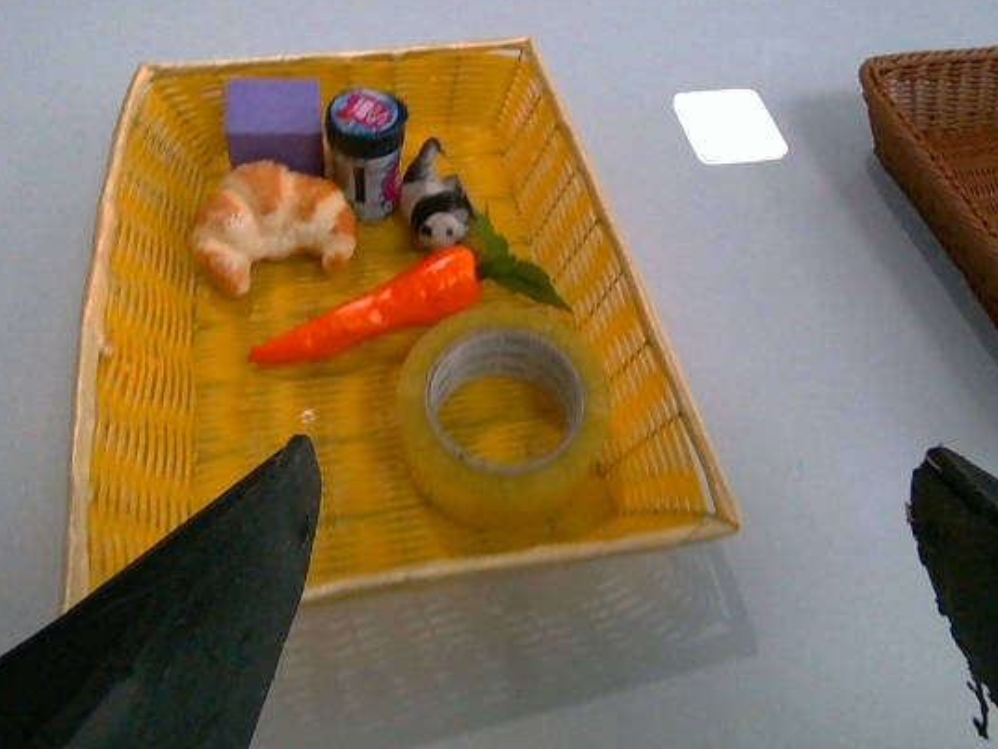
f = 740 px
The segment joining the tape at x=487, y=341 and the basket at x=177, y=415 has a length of 17.0 cm.
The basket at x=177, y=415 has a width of 29.0 cm.
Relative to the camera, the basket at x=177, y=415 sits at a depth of 39.4 cm.
